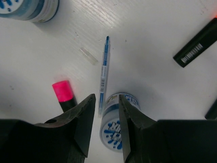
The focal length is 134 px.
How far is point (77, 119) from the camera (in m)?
0.08
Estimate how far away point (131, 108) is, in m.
0.10
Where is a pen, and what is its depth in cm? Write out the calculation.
Position in the image: (103, 72)
Endpoints: (100, 115), (108, 36)
Size in the image = sqrt((108 - 100)^2 + (115 - 36)^2) = 79 px
Physical size ≈ 14.3 cm
Depth = focal length * physical size / size in the image = 134 * 14.3 / 79 = 24.3 cm
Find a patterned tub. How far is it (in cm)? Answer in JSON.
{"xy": [111, 129], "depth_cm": 17.8}
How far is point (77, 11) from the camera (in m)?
0.19
